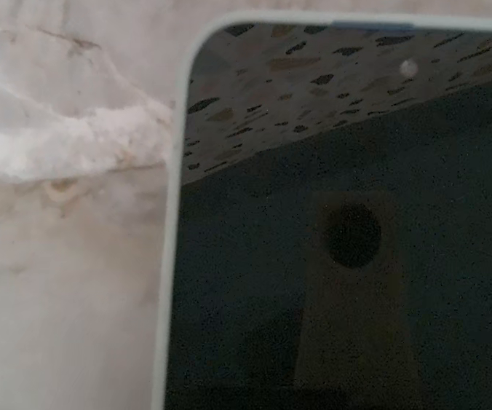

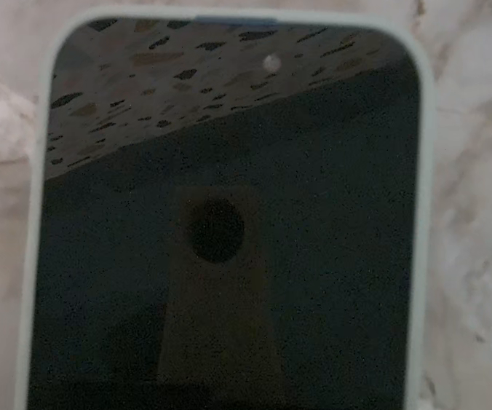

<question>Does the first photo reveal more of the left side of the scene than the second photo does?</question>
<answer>Yes.</answer>
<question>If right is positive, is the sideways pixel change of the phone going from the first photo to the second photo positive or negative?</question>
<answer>Negative.</answer>
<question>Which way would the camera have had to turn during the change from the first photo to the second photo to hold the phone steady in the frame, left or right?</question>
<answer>Left.</answer>
